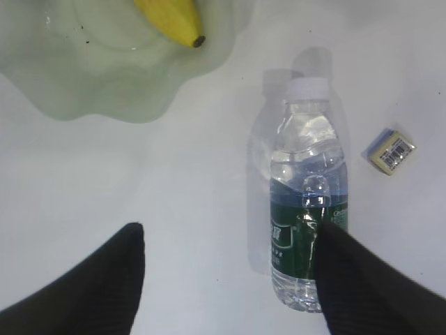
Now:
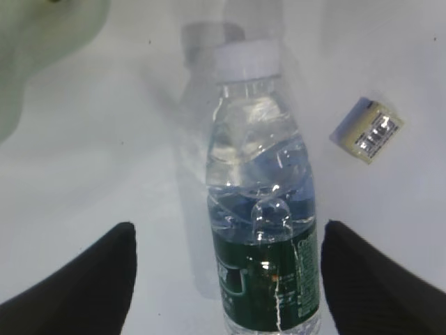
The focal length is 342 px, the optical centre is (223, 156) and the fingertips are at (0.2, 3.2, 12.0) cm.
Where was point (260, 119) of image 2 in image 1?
[313, 126]
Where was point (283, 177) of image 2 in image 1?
[326, 164]
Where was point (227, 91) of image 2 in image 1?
[292, 107]
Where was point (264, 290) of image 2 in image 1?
[306, 245]
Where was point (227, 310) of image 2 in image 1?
[276, 265]
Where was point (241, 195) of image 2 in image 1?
[296, 172]
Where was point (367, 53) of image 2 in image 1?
[390, 97]
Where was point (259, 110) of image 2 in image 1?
[313, 121]
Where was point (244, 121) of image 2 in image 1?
[302, 126]
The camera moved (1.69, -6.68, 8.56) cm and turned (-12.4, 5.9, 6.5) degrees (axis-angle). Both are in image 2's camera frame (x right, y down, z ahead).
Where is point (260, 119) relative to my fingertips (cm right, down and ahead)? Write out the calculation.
In image 1: (313, 126)
Lens distortion: small
Corrected for the turn = (313, 126) rotated by (12.4, -5.9, -6.5) degrees = (271, 42)
Shift in y = 42 - 119 = -77 px
Pixels from centre = 42 - 156 = -114 px
Depth = (focal length * move down - pixels from centre * move ahead) / shift = (342 * (-6.68) - (-114) * 8.56) / (-77) = (-2284.56 - (-975.84)) / (-77) = -1308.72 / (-77) = 17.0 cm
Right of the camera = (x - centre x) * depth / focal length = (260 - 223) * 17.0 / 342 = 1.8 cm
Down from the camera = (y - centre y) * depth / focal length = (119 - 156) * 17.0 / 342 = -1.8 cm
Offset = (right, down, depth) - fingertips = (1.8, -1.8, 17.0) - (0.2, 3.2, 12.0) = (1.6, -5.0, 5.0) cm
If I closed now, would that point be between the fingertips? no
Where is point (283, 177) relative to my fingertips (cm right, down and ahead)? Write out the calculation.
In image 1: (326, 164)
Lens distortion: small
Corrected for the turn = (326, 164) rotated by (12.4, -5.9, -6.5) degrees = (286, 80)
Shift in y = 80 - 177 = -97 px
Pixels from centre = 80 - 156 = -76 px
Depth = (focal length * move down - pixels from centre * move ahead) / shift = (342 * (-6.68) - (-76) * 8.56) / (-97) = (-2284.56 - (-650.56)) / (-97) = -1634 / (-97) = 16.8 cm
Right of the camera = (x - centre x) * depth / focal length = (283 - 223) * 16.8 / 342 = 2.9 cm
Down from the camera = (y - centre y) * depth / focal length = (177 - 156) * 16.8 / 342 = 1.0 cm
Offset = (right, down, depth) - fingertips = (2.9, 1.0, 16.8) - (0.2, 3.2, 12.0) = (2.7, -2.2, 4.8) cm
If I closed now, would that point be between the fingertips? no
